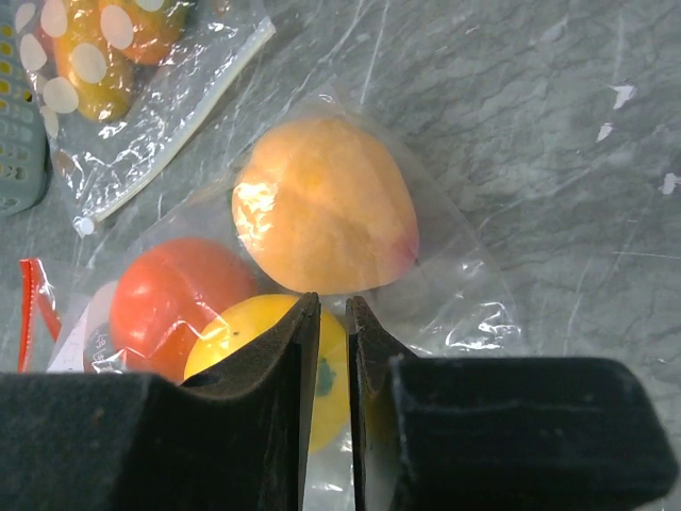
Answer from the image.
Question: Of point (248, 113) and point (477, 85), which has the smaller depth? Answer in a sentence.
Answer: Between point (248, 113) and point (477, 85), the one closer to the camera is point (477, 85).

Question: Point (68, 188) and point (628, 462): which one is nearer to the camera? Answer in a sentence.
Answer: Of point (68, 188) and point (628, 462), nearest the camera position is point (628, 462).

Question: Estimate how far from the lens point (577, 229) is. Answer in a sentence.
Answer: The distance from the camera to point (577, 229) is 174 mm.

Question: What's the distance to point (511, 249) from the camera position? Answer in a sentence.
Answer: The scene depth at point (511, 249) is 188 mm.

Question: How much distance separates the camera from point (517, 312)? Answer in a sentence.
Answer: The distance between the lens and point (517, 312) is 184 mm.

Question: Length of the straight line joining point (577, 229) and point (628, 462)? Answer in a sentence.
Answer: Point (577, 229) and point (628, 462) are 165 mm apart.

